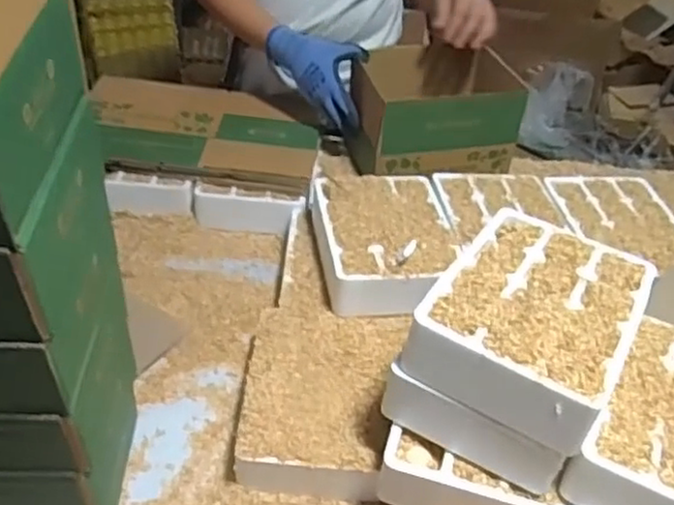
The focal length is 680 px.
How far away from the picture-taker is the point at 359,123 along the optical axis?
114.5 centimetres

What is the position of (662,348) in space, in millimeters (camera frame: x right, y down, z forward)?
(352, 104, 729)

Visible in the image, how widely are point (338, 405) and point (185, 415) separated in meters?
0.21

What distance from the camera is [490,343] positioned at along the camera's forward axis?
1.978 ft

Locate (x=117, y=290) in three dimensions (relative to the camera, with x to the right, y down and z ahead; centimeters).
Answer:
(-21.8, 3.8, 67.6)

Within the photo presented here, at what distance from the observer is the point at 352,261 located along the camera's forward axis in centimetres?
90.7

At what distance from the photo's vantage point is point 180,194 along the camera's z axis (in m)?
1.13

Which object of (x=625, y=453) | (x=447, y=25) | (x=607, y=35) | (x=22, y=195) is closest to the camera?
(x=22, y=195)

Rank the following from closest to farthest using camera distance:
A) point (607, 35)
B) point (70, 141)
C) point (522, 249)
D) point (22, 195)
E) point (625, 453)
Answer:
point (22, 195) → point (70, 141) → point (625, 453) → point (522, 249) → point (607, 35)

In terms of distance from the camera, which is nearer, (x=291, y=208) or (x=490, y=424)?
(x=490, y=424)

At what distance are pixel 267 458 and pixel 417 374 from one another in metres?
0.21

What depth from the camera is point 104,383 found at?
2.086 feet

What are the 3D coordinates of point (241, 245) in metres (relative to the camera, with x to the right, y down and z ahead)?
(-0.157, -0.012, 1.122)

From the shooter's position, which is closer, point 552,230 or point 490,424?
point 490,424

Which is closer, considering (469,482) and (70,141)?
(70,141)

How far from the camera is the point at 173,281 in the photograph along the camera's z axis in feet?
3.43

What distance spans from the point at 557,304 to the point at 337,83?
0.62 meters

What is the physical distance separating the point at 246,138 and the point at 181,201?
0.16 m

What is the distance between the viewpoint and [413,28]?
140.9 cm

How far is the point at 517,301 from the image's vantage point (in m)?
0.65

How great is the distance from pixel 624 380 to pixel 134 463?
560 mm

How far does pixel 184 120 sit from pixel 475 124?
20.10 inches

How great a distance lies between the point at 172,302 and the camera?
101.2 cm
